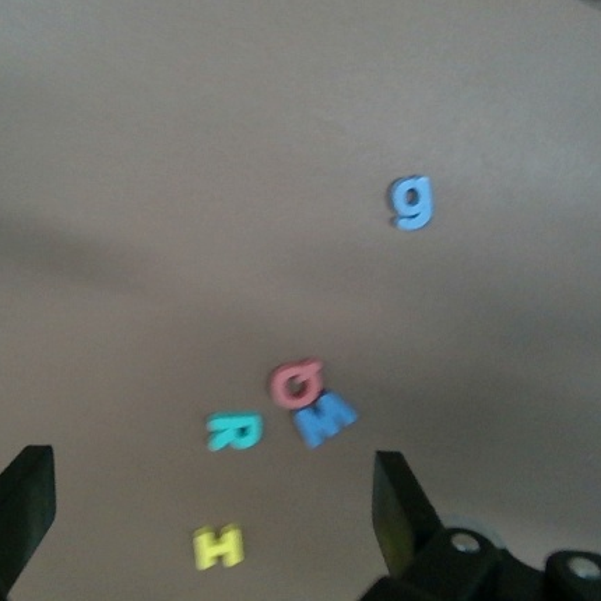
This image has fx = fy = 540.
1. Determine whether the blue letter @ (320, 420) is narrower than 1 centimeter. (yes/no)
No.
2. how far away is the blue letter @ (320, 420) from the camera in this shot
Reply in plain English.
Measured from the camera, the blue letter @ (320, 420) is 38.4 centimeters away.
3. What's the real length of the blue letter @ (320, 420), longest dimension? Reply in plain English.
Measured along its longest side, the blue letter @ (320, 420) is about 3.9 centimeters.
